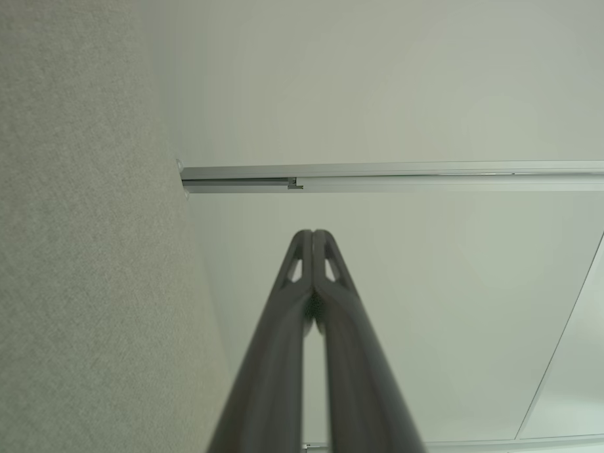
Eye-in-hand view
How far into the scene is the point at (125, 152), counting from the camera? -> Roughly 0.262 metres.
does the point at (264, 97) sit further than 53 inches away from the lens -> No.
